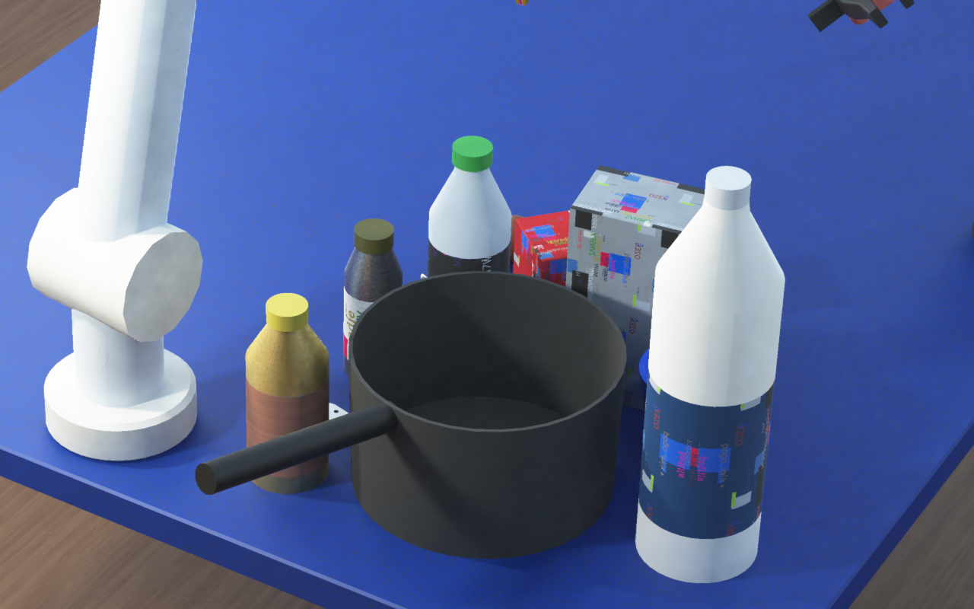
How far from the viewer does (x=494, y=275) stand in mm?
2353

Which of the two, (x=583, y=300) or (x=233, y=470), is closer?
(x=233, y=470)

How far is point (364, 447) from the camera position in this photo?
7.430ft

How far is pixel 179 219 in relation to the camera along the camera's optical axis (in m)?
2.61

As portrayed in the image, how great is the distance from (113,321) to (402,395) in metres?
0.24

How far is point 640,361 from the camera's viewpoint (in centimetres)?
233.1

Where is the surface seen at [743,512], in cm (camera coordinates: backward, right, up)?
(-221.8, 17.9, -14.6)

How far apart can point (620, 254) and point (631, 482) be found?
16.8 centimetres

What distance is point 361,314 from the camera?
239.4cm

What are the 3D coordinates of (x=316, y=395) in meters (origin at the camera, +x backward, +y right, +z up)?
(-2.273, -0.123, -0.065)

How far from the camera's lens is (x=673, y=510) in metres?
2.21

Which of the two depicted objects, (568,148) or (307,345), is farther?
(568,148)

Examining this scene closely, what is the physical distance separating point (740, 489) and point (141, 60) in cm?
51.2

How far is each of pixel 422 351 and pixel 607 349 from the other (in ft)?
0.48

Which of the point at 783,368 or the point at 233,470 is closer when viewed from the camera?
the point at 233,470

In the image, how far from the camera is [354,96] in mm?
2781

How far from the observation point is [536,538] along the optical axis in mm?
2256
